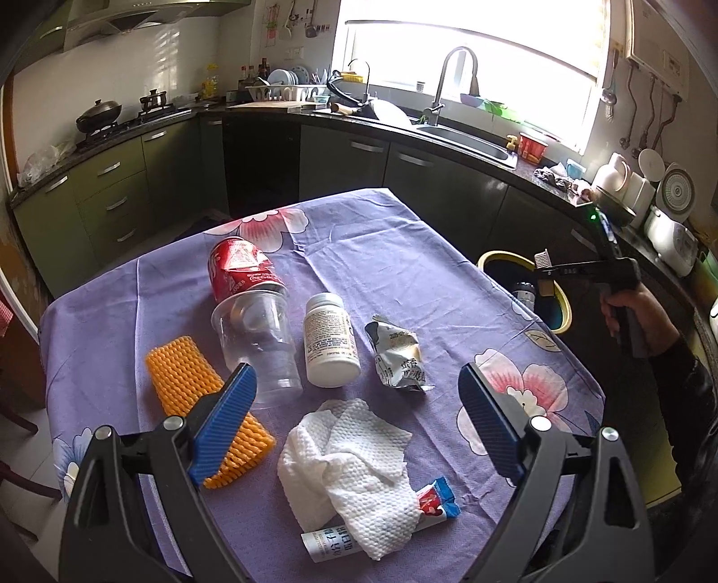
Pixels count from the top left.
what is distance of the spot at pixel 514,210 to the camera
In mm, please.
Roughly 714 mm

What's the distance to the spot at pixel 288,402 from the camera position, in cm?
Roughly 22.3 cm

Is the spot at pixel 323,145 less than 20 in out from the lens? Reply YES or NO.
NO

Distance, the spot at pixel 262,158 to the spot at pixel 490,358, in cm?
Roughly 129.2 cm

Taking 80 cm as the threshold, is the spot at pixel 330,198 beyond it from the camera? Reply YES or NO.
NO

